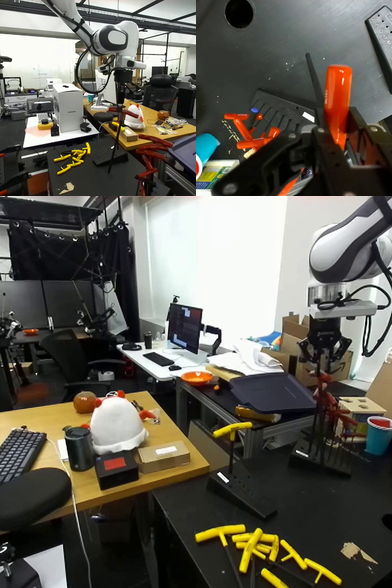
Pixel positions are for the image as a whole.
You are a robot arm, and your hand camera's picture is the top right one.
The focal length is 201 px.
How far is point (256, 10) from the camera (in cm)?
49.9
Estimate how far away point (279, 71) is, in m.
0.536
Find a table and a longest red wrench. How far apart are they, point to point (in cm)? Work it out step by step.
Table: pixel (274, 49), depth ~ 52.2 cm
Longest red wrench: pixel (338, 87), depth ~ 15.8 cm
Offset in the image plane ~ 15.1 cm
Depth offset = 52.2 - 15.8 = 36.4 cm
Straight-line distance = sqrt(offset in the image plane**2 + depth offset**2) = sqrt(15.1**2 + 36.4**2) = 39.4 cm
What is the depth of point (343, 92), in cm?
15.9
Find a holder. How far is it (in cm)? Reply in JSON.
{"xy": [285, 108], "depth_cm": 54.1}
